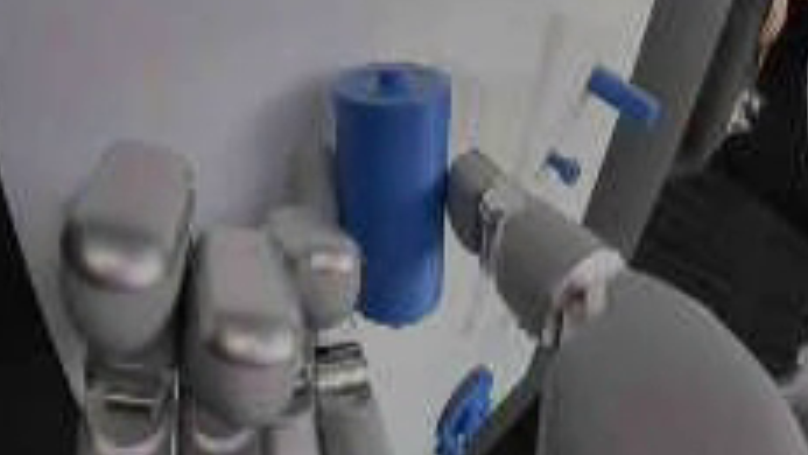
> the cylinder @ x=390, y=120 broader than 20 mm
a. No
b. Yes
b. Yes
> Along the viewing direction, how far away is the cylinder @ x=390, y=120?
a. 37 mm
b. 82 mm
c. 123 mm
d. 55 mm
c. 123 mm
